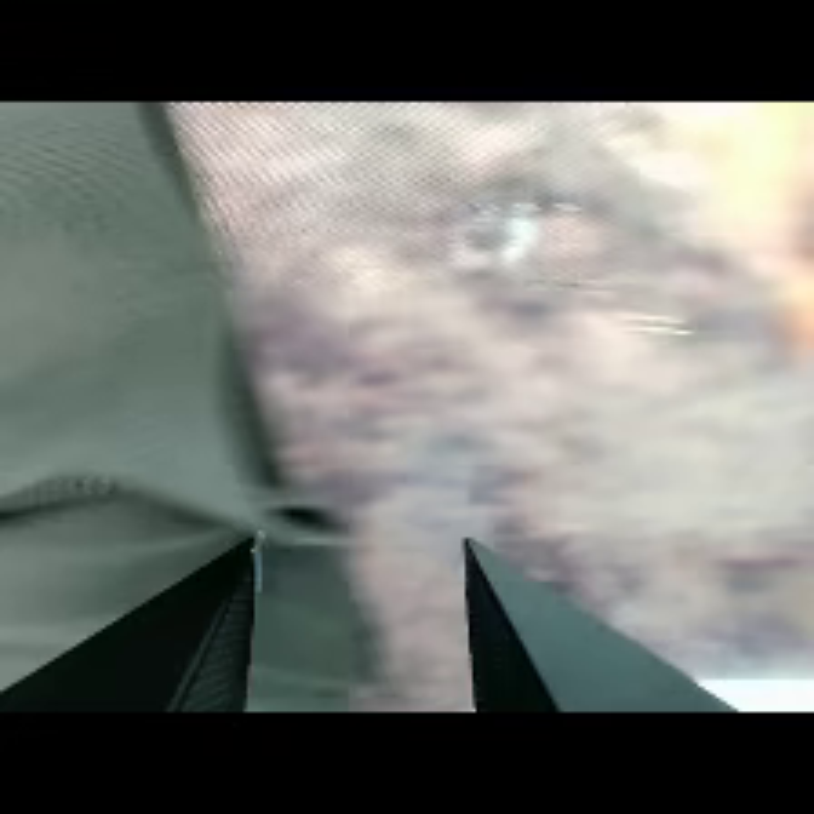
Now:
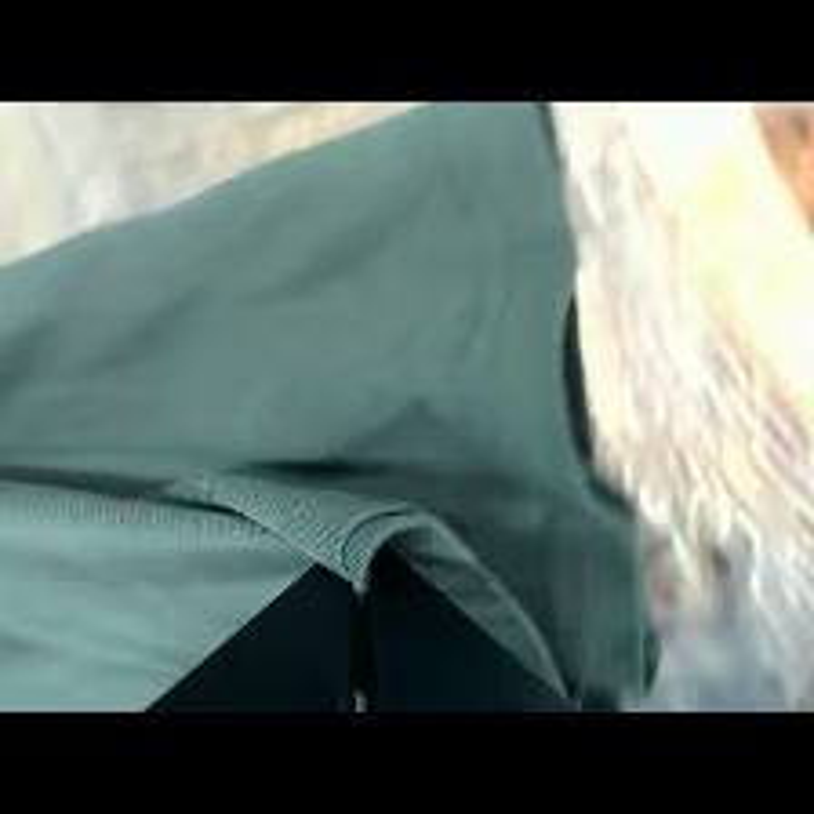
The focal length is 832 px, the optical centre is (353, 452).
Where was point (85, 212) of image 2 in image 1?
out of view
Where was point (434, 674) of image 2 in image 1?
on the gripper
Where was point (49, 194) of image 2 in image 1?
out of view
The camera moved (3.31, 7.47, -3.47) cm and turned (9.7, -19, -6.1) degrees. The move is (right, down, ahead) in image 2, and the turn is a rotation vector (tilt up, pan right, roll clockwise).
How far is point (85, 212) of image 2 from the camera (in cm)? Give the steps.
Same point in image 1: out of view, so can't triangulate
Depth by eye ≈ 24.7 cm
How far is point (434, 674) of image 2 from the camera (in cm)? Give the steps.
Same point in image 1: it moves with the camera, so can't triangulate
Depth by eye ≈ 13.0 cm
